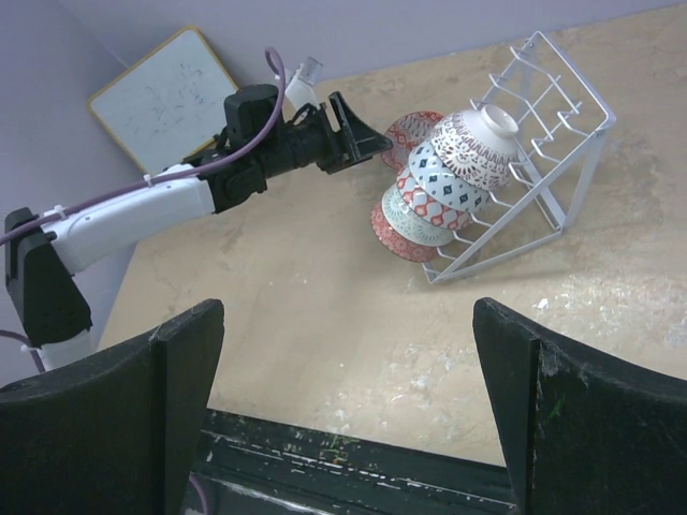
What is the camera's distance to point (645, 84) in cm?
61.5

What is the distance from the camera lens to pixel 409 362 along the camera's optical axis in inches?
23.43

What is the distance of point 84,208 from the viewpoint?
45.6 cm

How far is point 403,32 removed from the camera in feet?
2.58

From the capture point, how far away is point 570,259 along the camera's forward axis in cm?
56.1

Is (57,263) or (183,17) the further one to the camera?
(183,17)

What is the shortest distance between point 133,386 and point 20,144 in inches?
37.41

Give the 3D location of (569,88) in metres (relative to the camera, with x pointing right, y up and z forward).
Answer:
(0.348, 0.279, 0.664)

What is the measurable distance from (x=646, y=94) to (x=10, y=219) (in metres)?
0.83

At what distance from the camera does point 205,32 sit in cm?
87.0

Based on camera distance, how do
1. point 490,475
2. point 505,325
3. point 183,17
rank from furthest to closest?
point 183,17 → point 490,475 → point 505,325

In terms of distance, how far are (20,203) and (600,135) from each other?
3.135 feet

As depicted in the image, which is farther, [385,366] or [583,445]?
[385,366]

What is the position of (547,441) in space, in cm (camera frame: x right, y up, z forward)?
(4.4, -4.0, 9.4)

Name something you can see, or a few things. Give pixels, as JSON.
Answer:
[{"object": "rack", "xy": [547, 141]}]

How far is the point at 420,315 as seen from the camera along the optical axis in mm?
616

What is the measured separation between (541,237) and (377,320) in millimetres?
263

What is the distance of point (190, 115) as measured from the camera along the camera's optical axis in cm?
94.5
